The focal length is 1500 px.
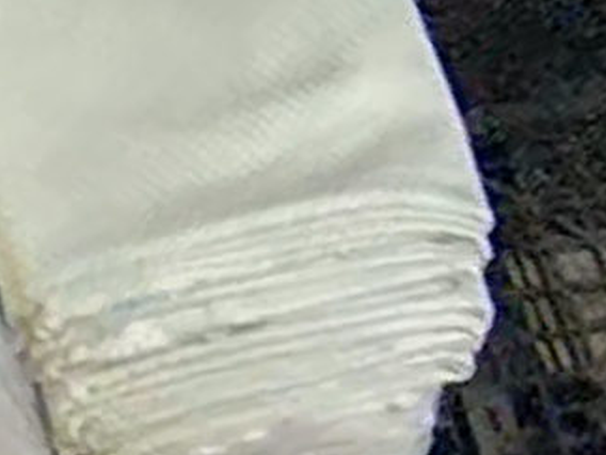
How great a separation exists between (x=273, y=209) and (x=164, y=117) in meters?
0.097

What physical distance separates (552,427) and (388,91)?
3.432 ft

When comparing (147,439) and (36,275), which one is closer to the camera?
(36,275)

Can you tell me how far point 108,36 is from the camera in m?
0.905

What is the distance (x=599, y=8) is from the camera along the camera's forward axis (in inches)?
92.85

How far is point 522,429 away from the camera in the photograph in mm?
1853

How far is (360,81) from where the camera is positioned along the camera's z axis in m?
0.920

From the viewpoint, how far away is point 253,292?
2.831 feet

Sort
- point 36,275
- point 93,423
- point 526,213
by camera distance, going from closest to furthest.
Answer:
point 36,275
point 93,423
point 526,213

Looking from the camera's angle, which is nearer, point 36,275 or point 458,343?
point 36,275

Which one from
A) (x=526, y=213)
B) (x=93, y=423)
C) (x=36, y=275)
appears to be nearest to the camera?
(x=36, y=275)

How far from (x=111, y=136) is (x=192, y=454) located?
10.11 inches

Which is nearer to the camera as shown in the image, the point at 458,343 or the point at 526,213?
the point at 458,343

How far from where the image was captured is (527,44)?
238.5cm

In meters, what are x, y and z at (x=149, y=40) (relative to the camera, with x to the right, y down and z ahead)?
(-0.094, -0.115, 0.910)

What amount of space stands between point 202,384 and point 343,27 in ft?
0.788

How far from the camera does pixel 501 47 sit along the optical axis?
2384 mm

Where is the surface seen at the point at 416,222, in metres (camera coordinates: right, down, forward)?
(0.065, -0.003, 0.859)

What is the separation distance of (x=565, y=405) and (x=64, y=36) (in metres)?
1.181

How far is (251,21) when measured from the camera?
93.1cm

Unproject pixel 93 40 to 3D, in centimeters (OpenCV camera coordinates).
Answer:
(-12.7, -11.3, 90.0)

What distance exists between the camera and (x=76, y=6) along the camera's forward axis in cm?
91.3

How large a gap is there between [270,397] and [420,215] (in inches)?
7.41
